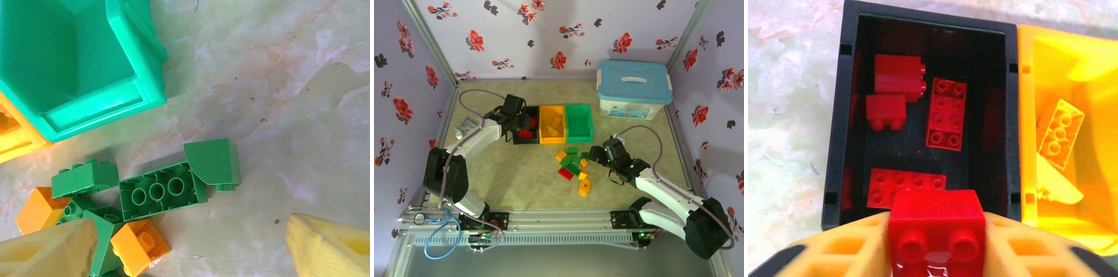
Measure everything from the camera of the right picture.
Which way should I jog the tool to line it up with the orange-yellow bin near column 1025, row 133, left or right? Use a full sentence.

The side of the gripper that the orange-yellow bin near column 1025, row 133 is on is the right.

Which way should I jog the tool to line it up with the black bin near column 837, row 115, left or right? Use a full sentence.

The side of the gripper that the black bin near column 837, row 115 is on is the left.

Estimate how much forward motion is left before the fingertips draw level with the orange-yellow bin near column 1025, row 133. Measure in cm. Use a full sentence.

Ignoring sideways offset, the orange-yellow bin near column 1025, row 133 is ahead of the fingertips along the approach axis by 6.8 cm.

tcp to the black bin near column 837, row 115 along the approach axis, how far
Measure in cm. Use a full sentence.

The approach-axis offset between the TCP and the black bin near column 837, row 115 is 5.4 cm.

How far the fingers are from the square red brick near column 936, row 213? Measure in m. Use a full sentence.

The square red brick near column 936, row 213 lies roughly 0.021 m from the fingertips.

